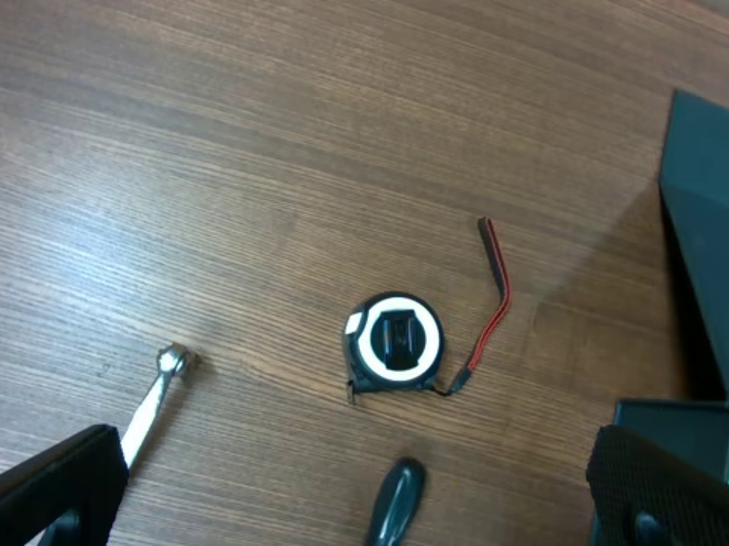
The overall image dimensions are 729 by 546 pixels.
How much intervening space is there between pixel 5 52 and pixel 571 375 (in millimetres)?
401

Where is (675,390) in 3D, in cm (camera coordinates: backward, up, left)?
(-32.2, -7.7, -20.4)

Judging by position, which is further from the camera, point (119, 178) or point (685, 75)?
point (685, 75)

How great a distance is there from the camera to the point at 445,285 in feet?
1.018

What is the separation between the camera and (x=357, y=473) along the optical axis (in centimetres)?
27.8

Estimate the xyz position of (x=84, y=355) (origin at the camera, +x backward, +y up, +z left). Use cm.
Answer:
(-26.6, -4.5, 15.3)

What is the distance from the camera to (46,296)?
269 millimetres

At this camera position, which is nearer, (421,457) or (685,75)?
(421,457)

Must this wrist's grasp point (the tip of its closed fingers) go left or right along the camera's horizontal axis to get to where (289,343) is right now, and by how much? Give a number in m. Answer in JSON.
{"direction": "left", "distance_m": 0.042}

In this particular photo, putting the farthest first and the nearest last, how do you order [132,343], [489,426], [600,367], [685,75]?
[685,75] > [600,367] > [489,426] > [132,343]

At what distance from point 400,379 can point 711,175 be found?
0.289 metres

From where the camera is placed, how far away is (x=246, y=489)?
0.267 m

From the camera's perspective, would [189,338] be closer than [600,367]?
Yes

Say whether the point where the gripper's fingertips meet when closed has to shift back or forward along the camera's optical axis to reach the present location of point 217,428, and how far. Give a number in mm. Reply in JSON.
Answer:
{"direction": "forward", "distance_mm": 175}

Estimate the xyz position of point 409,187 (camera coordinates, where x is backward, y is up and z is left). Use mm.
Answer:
(-320, 55, -29)

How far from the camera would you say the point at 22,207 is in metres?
0.276

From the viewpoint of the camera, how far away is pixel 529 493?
29.2 centimetres

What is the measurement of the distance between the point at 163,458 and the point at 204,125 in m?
0.197

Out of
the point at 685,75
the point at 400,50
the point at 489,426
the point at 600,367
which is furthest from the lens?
the point at 685,75

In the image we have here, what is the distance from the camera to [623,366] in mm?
320

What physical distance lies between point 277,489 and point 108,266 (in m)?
0.157

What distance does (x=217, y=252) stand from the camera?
290mm

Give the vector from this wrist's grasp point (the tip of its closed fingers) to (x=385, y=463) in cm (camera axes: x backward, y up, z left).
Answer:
(-18.7, -7.5, -1.3)

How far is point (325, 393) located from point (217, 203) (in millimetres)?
130

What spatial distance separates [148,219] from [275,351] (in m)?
0.108

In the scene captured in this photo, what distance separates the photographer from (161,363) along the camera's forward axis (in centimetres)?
24.3

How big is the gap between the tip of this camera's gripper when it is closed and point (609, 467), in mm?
47
